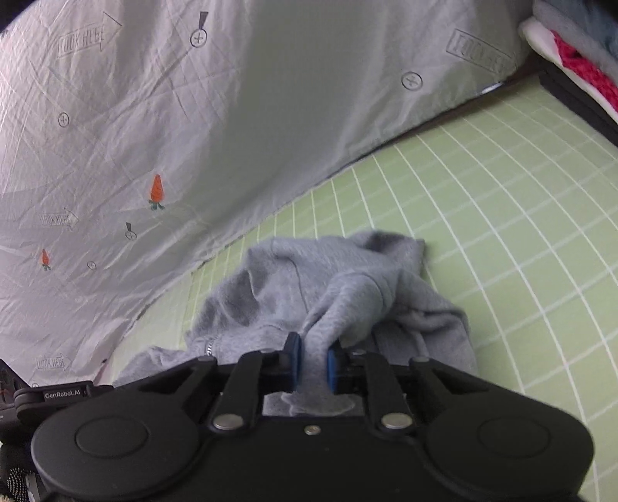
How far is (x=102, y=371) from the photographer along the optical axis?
0.673 metres

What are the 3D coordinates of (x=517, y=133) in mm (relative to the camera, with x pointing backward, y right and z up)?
(-266, 254, 170)

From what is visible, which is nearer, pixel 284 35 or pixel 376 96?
pixel 284 35

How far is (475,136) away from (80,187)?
0.682 metres

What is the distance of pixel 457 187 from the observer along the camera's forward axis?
11.20 inches

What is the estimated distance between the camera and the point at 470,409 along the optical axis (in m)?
0.055

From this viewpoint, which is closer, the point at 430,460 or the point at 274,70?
the point at 430,460

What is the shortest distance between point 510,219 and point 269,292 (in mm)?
238

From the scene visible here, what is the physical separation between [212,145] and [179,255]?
0.907 ft

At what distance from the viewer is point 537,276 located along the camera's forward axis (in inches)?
7.24

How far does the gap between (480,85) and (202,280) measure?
1.887 feet

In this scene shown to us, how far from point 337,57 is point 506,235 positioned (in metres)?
0.303

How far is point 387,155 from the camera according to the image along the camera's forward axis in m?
0.397

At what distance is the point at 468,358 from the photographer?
0.152m

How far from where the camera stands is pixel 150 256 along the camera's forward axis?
1.846 feet

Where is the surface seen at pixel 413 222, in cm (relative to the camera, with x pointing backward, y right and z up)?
(-29.9, 10.6, 5.0)

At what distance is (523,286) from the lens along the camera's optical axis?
18.8 centimetres

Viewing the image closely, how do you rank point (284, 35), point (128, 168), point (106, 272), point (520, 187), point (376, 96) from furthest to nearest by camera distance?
1. point (106, 272)
2. point (128, 168)
3. point (376, 96)
4. point (284, 35)
5. point (520, 187)

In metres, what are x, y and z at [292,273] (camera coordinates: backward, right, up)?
(-0.248, -0.020, -0.005)

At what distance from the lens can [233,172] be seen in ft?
1.435

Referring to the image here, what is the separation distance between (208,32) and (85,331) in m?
0.831

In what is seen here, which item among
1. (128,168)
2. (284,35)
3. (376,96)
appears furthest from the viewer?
(128,168)
